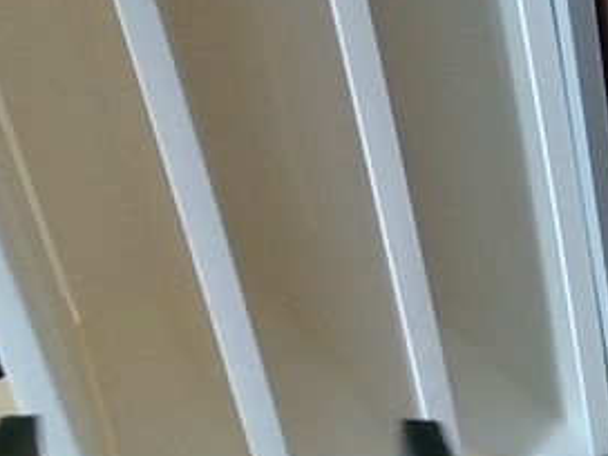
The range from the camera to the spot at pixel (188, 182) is 0.270 metres.
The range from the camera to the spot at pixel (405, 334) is 0.331 metres.
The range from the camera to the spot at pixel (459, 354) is 0.446 metres.
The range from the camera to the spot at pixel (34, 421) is 0.166 metres.
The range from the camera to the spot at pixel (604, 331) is 0.353 metres.
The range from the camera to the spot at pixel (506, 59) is 0.328 metres.
